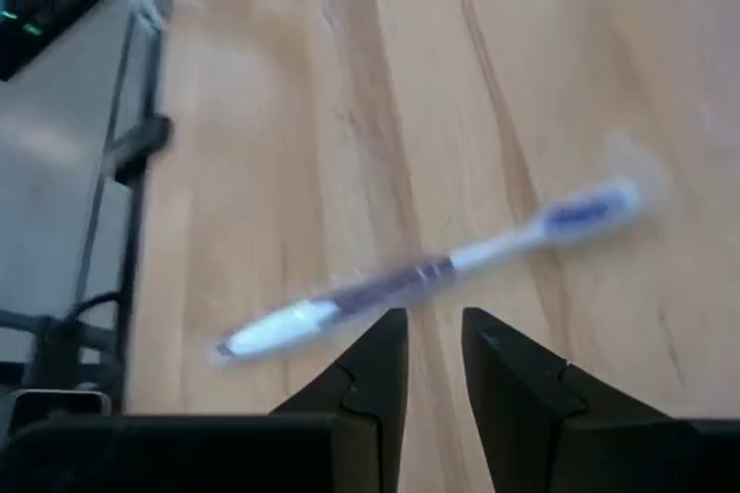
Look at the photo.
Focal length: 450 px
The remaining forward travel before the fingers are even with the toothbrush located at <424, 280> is 0.063 m.
